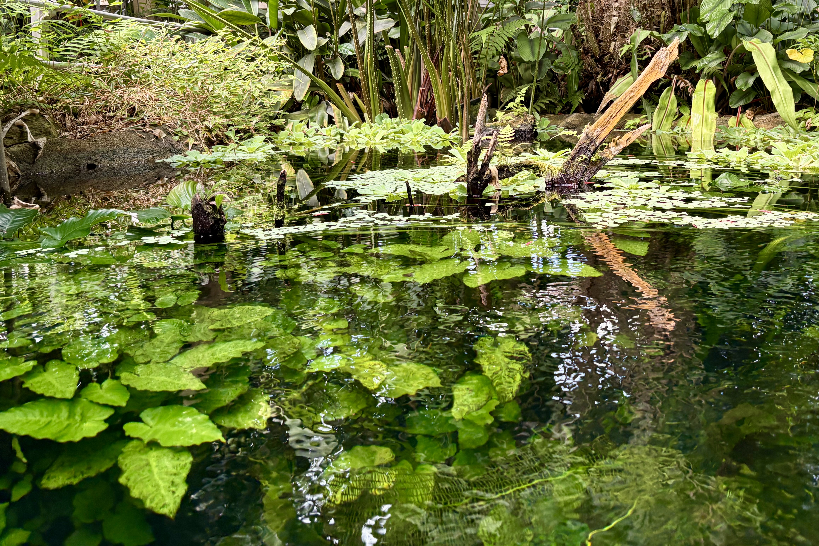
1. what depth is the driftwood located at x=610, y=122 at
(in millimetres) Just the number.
3440
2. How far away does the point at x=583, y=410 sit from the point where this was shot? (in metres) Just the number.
1.696
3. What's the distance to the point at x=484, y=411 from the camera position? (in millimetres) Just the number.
1692
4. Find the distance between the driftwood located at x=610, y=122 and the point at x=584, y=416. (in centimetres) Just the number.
194.7
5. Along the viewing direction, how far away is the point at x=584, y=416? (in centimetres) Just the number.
168.3
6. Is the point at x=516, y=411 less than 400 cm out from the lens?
Yes
